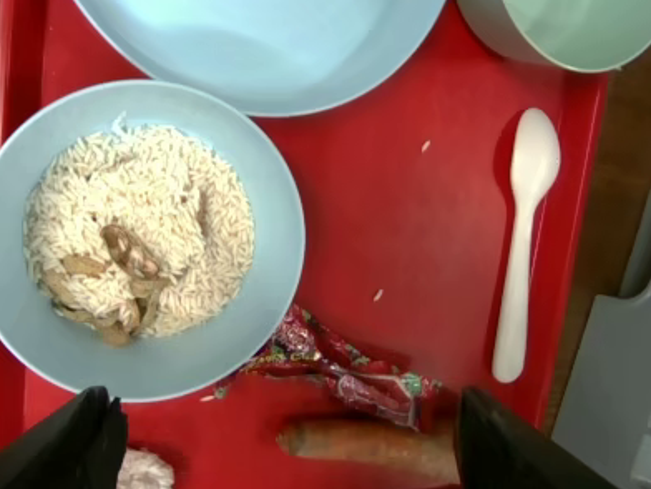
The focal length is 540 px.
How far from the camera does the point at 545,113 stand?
0.307 m

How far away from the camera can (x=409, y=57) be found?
0.246m

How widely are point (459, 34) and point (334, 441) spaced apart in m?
0.217

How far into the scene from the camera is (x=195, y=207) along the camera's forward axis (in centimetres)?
22.4

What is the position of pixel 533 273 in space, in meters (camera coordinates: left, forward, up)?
(-0.123, 0.328, -0.017)

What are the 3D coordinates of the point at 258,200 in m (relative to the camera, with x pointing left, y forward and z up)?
(0.030, 0.234, 0.019)

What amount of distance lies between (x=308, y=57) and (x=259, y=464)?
0.675 ft

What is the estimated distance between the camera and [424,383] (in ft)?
1.009

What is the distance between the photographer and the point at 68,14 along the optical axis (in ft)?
0.683

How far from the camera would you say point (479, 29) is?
269mm

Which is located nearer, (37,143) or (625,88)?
(37,143)

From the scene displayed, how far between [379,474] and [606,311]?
17.4cm

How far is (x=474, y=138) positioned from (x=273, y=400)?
17.4 cm

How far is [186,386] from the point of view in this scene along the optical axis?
0.685ft

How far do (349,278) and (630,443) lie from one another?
0.639ft

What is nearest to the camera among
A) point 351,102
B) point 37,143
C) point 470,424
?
point 470,424

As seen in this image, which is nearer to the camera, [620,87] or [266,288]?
[266,288]

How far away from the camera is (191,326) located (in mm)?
239

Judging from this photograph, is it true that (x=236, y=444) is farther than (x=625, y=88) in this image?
No

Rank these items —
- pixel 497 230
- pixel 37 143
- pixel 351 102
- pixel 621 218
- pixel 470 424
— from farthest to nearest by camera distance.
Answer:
pixel 621 218 > pixel 497 230 > pixel 351 102 > pixel 37 143 > pixel 470 424

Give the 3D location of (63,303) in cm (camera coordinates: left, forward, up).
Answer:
(10.7, 21.4, -2.4)

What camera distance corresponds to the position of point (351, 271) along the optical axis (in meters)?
0.281

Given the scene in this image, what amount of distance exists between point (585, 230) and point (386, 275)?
141mm
